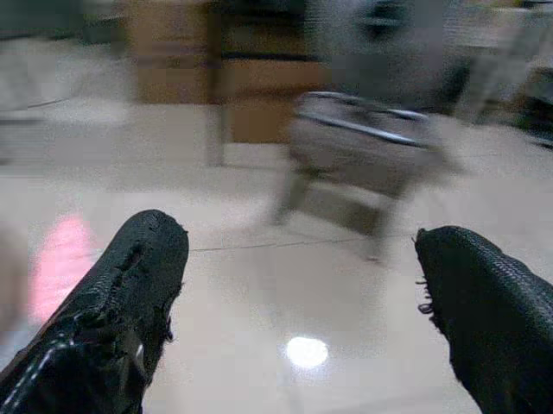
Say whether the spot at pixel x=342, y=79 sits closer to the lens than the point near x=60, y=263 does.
No.

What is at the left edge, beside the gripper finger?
It is a blurry bright pink object, but it is too unclear to say exactly what it is.

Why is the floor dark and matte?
The floor isn't dark and matte; it is pale and shiny.

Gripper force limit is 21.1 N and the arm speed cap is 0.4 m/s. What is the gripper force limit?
The gripper force limit is 21.1 N.

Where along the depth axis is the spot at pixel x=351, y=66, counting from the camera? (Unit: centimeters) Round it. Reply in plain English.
95 cm or so.

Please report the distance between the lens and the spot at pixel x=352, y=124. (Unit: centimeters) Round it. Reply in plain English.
About 97 cm from the camera.

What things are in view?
A blurry grey chair, brown boxes, a blurry pink object, a shiny pale floor and two black gripper fingers are in view.

